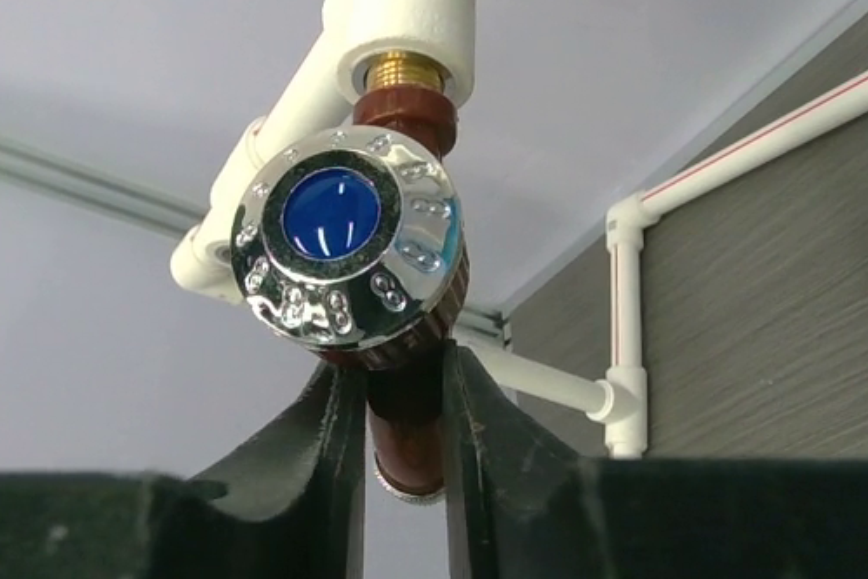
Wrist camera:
Do we move right or left to line up with the blue stub located at column 331, row 211? Answer: Left
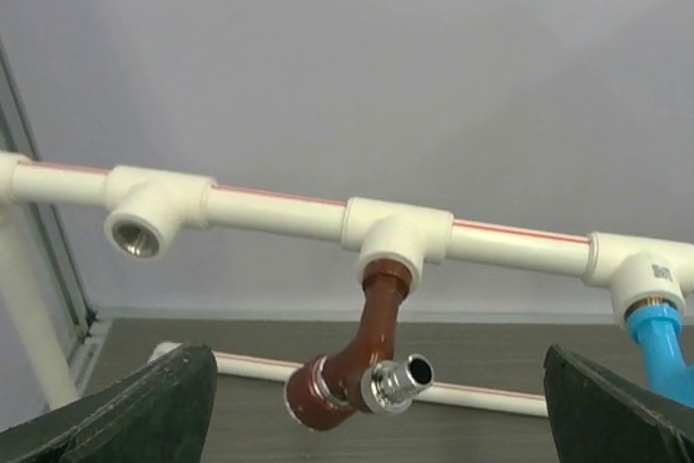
Do we move right or left to line up with the reddish-brown faucet located at column 343, row 384? Answer: Left
